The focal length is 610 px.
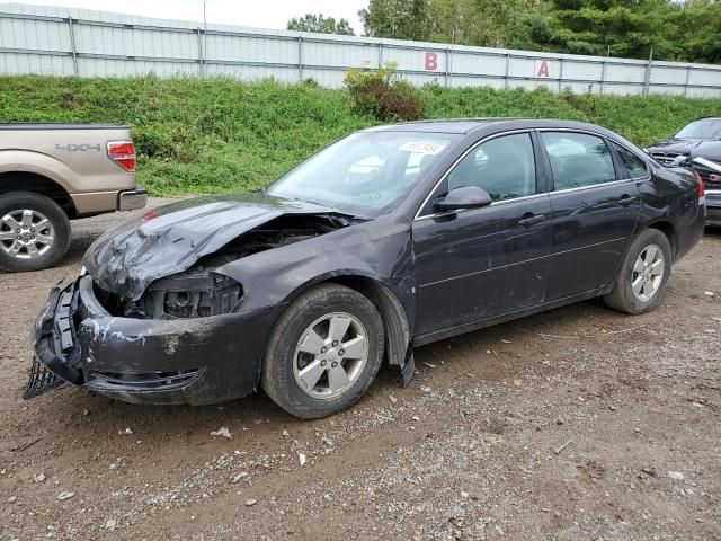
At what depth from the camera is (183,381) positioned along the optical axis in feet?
9.59

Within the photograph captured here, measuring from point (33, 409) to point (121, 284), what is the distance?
3.29 feet

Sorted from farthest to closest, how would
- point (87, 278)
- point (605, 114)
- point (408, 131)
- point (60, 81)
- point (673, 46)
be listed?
point (673, 46), point (605, 114), point (60, 81), point (408, 131), point (87, 278)

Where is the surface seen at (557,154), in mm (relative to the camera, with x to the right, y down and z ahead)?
(1409, -828, 4406)

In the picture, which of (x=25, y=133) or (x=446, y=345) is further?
(x=25, y=133)

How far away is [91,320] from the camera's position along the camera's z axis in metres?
2.97

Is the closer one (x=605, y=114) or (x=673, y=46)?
(x=605, y=114)

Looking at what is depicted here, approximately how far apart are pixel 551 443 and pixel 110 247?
2671 mm

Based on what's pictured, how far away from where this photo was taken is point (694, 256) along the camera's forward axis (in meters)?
7.36

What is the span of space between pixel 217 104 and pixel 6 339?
13.6 metres

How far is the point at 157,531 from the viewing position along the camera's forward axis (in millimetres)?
2496

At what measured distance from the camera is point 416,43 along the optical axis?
22.5m

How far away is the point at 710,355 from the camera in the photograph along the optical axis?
14.1 ft

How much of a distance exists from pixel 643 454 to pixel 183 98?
16.1 metres

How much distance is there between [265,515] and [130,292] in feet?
4.15

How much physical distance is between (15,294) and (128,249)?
2.80 metres

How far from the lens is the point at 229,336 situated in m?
2.94

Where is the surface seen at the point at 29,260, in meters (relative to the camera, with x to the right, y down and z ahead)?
(-3.37, -0.10, 6.27)

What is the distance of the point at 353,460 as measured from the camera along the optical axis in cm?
299

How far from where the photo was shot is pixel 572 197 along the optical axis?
14.2 feet

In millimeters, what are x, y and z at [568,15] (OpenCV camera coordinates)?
(11146, -13684, 32969)

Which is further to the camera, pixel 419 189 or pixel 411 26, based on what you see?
pixel 411 26

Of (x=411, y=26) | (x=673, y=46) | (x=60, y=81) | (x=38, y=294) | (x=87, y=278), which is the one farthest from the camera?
(x=411, y=26)
